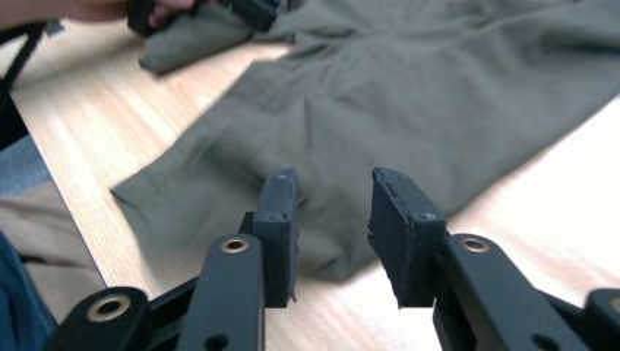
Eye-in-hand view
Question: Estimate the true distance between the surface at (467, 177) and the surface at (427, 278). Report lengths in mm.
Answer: Roughly 146 millimetres in a straight line.

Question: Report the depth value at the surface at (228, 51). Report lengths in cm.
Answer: The depth is 32.9 centimetres.

